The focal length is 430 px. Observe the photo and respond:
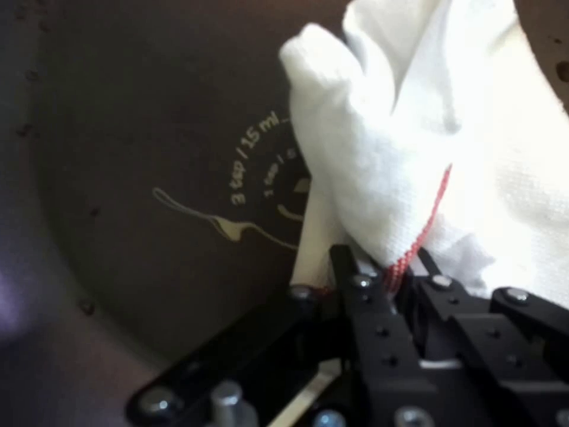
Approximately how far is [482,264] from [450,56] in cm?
7.1

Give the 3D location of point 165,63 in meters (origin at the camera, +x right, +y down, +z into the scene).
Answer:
(-0.044, -0.055, 0.161)

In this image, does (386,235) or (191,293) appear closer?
(386,235)

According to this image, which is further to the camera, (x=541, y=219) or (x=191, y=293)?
(x=191, y=293)

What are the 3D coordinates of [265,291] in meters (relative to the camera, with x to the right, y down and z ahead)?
(-0.008, 0.033, 0.187)

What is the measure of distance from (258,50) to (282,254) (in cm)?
8.0

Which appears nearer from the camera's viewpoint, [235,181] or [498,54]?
[498,54]

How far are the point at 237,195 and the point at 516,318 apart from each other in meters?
0.106

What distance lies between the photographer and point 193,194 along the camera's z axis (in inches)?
6.97

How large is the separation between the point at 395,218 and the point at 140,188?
0.338 feet

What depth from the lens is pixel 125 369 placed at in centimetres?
19.9

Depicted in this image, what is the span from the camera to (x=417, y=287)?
13.3cm

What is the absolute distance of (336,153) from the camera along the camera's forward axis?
5.70 inches

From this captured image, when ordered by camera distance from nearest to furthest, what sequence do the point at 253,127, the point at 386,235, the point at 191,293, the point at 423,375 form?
the point at 423,375, the point at 386,235, the point at 253,127, the point at 191,293

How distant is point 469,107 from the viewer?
14.6cm

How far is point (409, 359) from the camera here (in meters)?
0.089

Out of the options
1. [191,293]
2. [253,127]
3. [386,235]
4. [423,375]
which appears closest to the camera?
[423,375]

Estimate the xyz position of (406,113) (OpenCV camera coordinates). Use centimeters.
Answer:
(4.1, -3.4, 14.6)

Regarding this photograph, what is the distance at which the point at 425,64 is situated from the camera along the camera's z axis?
144 millimetres

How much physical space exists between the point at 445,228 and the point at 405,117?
4.0 centimetres

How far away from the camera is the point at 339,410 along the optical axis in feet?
0.273

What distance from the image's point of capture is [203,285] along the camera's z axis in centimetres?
19.0
